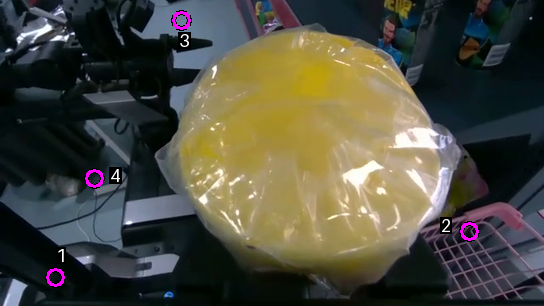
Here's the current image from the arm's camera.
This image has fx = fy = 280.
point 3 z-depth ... 256.2cm
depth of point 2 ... 55.0cm
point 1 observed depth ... 29.1cm
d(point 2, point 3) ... 273.1cm
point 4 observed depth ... 164.0cm
